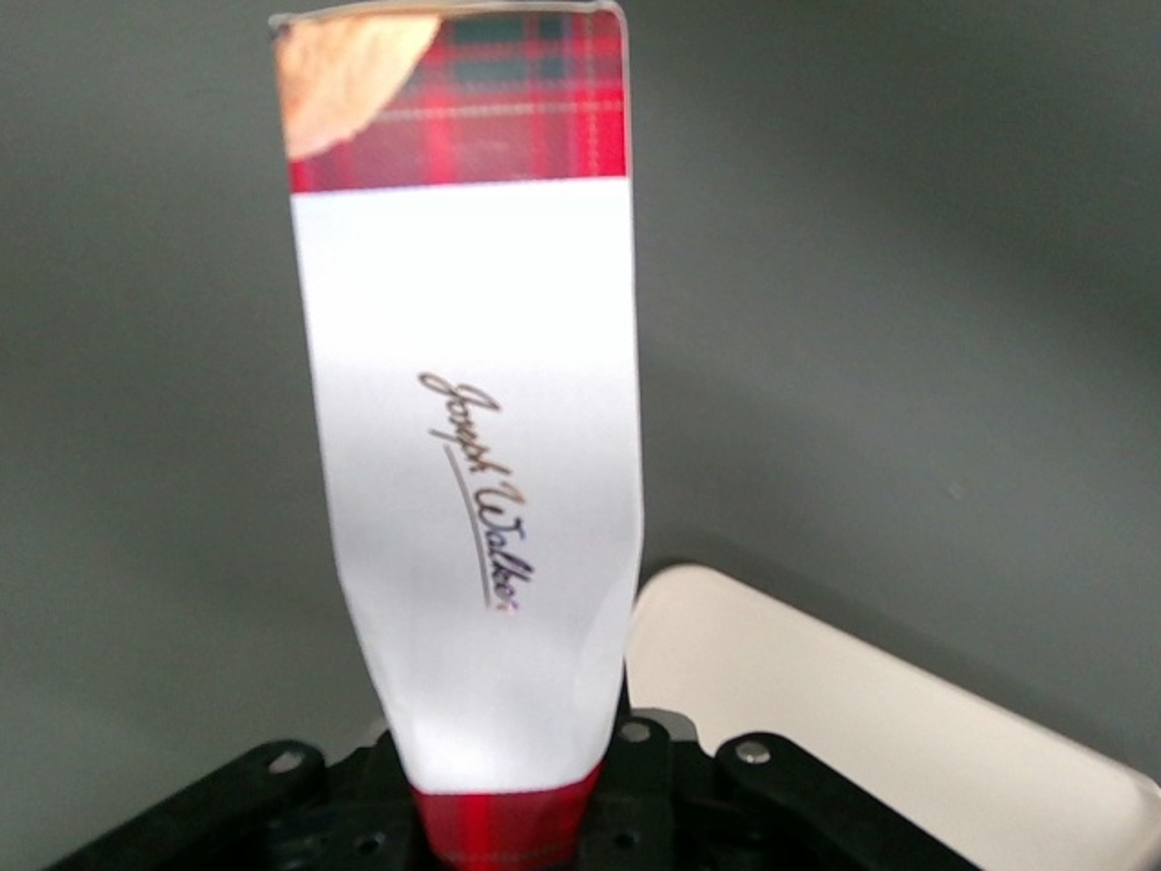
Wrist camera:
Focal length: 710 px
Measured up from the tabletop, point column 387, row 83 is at 31.6 centimetres.
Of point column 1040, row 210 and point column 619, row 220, point column 619, row 220 is higher.
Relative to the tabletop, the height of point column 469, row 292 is 31.4 centimetres.
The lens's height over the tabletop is 39.3 centimetres.
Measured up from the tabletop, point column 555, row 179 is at 31.3 centimetres.
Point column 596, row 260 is 31.2 centimetres above the tabletop.
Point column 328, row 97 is 31.6 centimetres above the tabletop.
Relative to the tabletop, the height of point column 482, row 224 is 31.4 centimetres.
